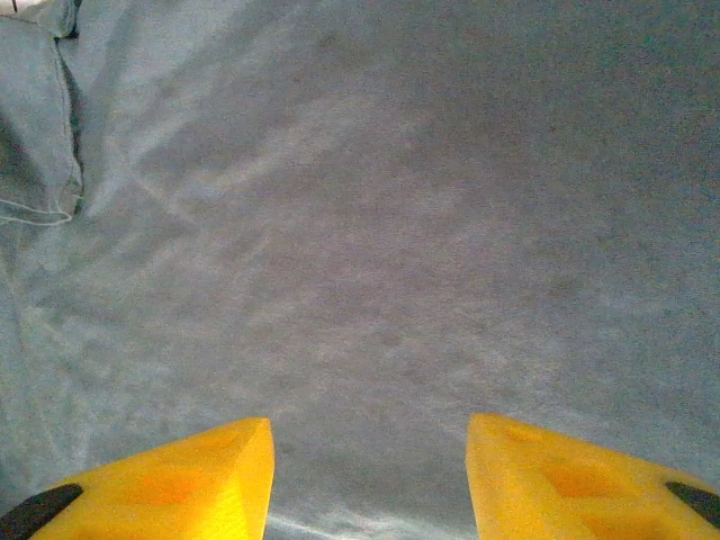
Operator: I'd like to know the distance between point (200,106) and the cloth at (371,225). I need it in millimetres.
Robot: 120 millimeters
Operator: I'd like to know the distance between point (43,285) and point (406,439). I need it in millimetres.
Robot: 293 millimeters
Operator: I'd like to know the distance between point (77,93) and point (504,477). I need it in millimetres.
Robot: 334 millimeters
